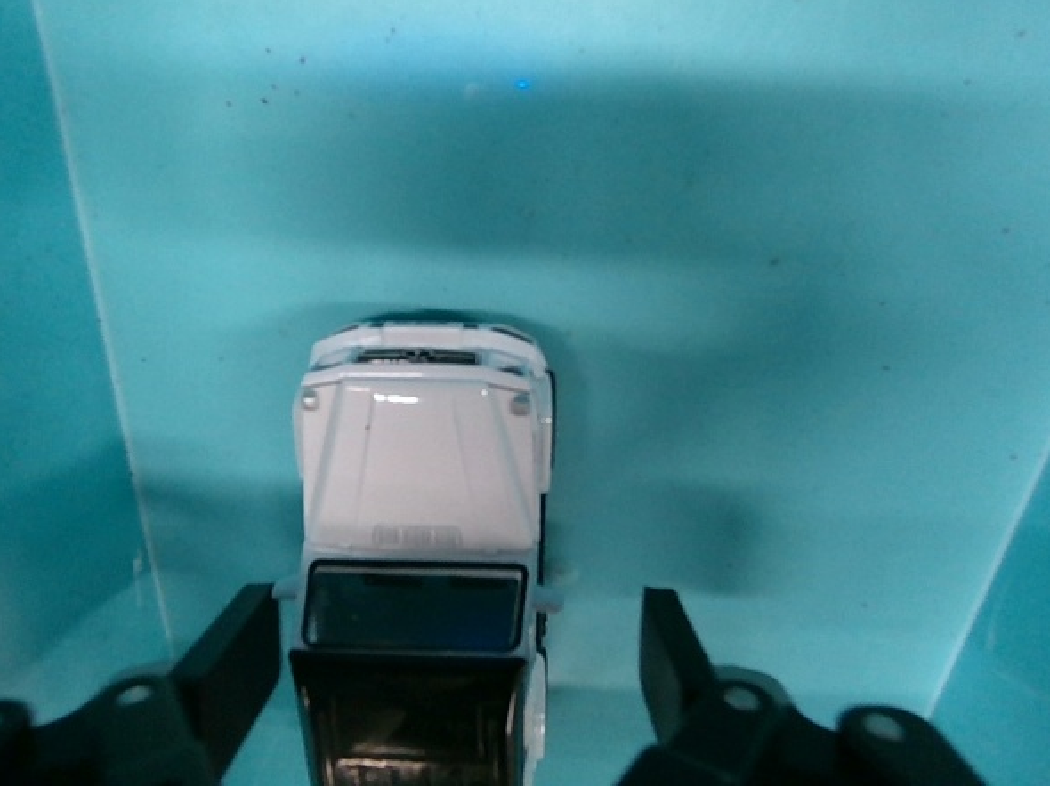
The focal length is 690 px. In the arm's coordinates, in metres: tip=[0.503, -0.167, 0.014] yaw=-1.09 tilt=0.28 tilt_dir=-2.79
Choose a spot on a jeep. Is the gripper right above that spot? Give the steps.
Jeep: at (420, 466)
Spot straight below the gripper: (466, 612)
Offset right in the image ≈ -0.005 m
Offset up in the image ≈ 0.052 m
Image right, in the arm's axes = (cos(yaw), sin(yaw)) = (cos(-1.09), sin(-1.09)) = (0.462, -0.887)
Image up, in the arm's axes = (-sin(yaw), cos(yaw)) = (0.887, 0.462)
Move = offset right * image right + offset up * image up = -0.005 * (0.462, -0.887) + 0.052 * (0.887, 0.462) = (0.044, 0.028) m
Goal = tip + move = (0.503, -0.167) + (0.044, 0.028) = (0.547, -0.139) m
Distance to move = sqrt(0.044^2 + 0.028^2) = 0.052 m
Lined up (within 0.02 m)? 0.052 >= 0.02, so no
